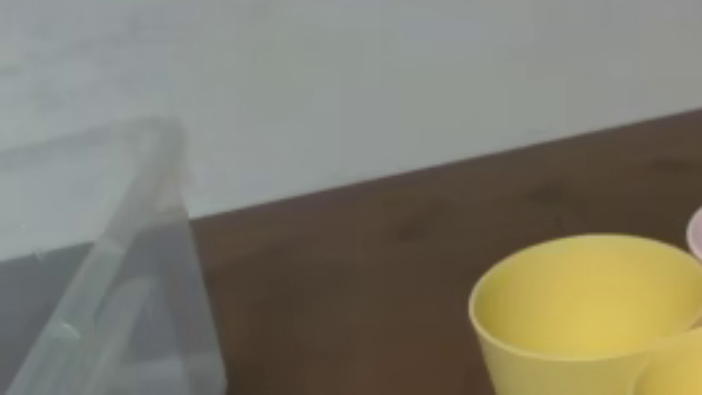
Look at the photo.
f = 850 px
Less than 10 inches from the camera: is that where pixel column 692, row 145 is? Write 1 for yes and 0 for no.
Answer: 0
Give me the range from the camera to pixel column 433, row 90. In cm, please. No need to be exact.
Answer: 59 centimetres
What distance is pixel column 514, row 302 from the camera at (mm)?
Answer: 311 millimetres
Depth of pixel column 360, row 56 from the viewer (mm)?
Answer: 581 millimetres
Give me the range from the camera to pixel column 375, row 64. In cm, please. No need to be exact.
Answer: 58 centimetres
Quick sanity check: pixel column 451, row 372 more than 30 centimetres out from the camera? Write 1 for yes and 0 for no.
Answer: 1
